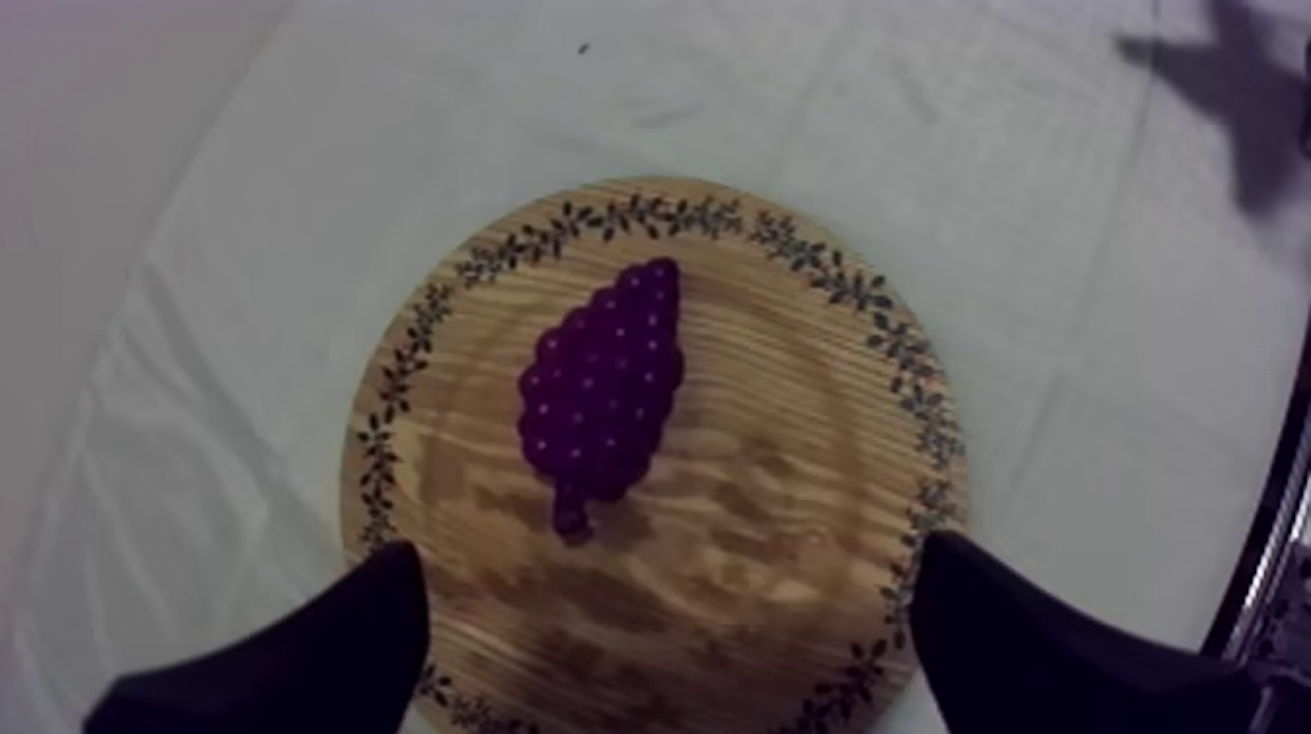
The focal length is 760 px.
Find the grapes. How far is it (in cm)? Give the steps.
Position in the image: (603, 387)
Edge pixels: (533, 357), (664, 423)
Apparent size = √((664 − 533)² + (423 − 357)²) = 147 px
True size ≈ 7.7 cm
Depth = focal length × true size ÷ apparent size = 760 × 7.7 ÷ 147 = 39.8 cm
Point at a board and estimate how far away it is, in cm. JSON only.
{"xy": [781, 530], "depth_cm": 35.5}
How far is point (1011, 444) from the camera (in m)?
0.338
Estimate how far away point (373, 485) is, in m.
0.407
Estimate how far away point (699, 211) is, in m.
0.390
